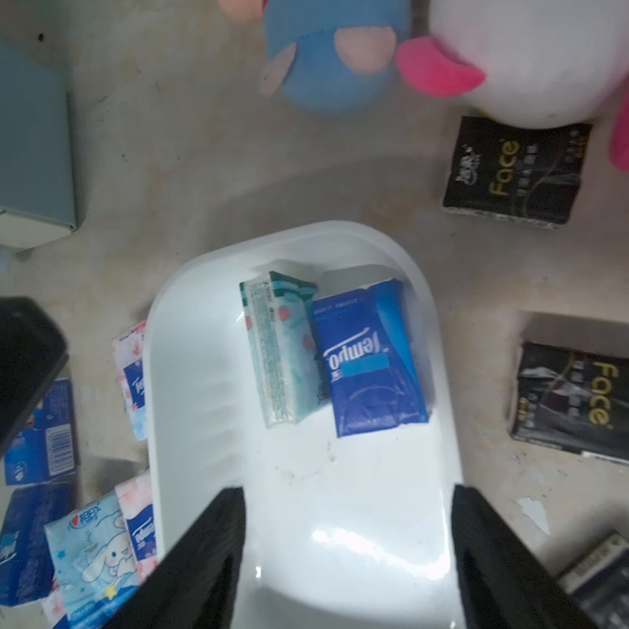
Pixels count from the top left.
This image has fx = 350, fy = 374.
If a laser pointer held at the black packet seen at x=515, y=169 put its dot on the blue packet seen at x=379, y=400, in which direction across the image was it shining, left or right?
left
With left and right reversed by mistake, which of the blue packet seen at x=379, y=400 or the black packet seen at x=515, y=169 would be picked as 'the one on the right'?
the blue packet
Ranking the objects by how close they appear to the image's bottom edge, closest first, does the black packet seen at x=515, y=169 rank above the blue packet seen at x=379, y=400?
no
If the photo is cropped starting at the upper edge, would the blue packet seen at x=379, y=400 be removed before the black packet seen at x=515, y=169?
no
